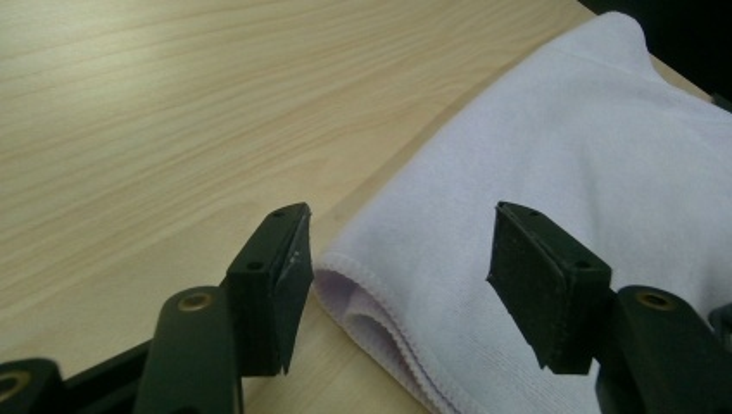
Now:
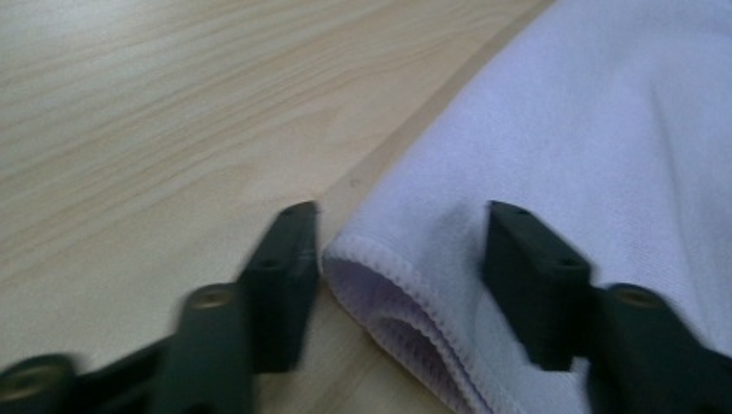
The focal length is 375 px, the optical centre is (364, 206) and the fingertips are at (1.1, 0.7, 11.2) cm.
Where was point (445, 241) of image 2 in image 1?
[404, 259]
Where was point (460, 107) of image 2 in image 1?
[420, 157]
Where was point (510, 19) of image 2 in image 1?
[469, 86]
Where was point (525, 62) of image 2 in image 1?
[475, 122]
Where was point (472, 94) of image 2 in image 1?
[431, 146]
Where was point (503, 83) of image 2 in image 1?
[456, 139]
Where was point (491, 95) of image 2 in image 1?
[445, 148]
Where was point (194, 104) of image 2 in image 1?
[213, 154]
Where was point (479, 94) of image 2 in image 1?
[436, 147]
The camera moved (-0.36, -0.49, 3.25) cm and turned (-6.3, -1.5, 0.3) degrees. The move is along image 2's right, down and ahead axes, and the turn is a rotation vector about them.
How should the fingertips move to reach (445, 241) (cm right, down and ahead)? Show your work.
In image 1: (404, 259)
Lens distortion: small
With the camera's turn undone = (404, 259) rotated by (6.3, 1.5, -0.3) degrees = (414, 217)
Disparity in x = 414 - 445 = -31 px
Pixels from centre = 414 - 364 = 50 px
Depth = (focal length · move right - pixels from centre · move ahead) / disparity = (375 · (-0.36) - 50 · 3.25) / (-31) = (-135 - 162.5) / (-31) = -297.5 / (-31) = 9.6 cm
Right of the camera = (x - centre x) · depth / focal length = (445 - 364) · 9.6 / 375 = 2.1 cm
Down from the camera = (y - centre y) · depth / focal length = (241 - 206) · 9.6 / 375 = 0.9 cm
From the fingertips = (right, down, depth) - fingertips = (2.1, 0.9, 9.6) - (1.1, 0.7, 11.2) = (1.0, 0.2, -1.6) cm
If I closed now, would that point be between the fingertips? yes
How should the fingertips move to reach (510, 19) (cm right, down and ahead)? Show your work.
In image 1: (469, 86)
Lens distortion: small
With the camera's turn undone = (469, 86) rotated by (6.3, 1.5, -0.3) degrees = (484, 37)
Disparity in x = 484 - 510 = -26 px
Pixels from centre = 484 - 364 = 120 px
Depth = (focal length · move right - pixels from centre · move ahead) / disparity = (375 · (-0.36) - 120 · 3.25) / (-26) = (-135 - 390) / (-26) = -525 / (-26) = 20.2 cm
Right of the camera = (x - centre x) · depth / focal length = (510 - 364) · 20.2 / 375 = 7.9 cm
Down from the camera = (y - centre y) · depth / focal length = (19 - 206) · 20.2 / 375 = -10.1 cm
From the fingertips = (right, down, depth) - fingertips = (7.9, -10.1, 20.2) - (1.1, 0.7, 11.2) = (6.8, -10.8, 9.0) cm
If I closed now, would that point be between the fingertips? no
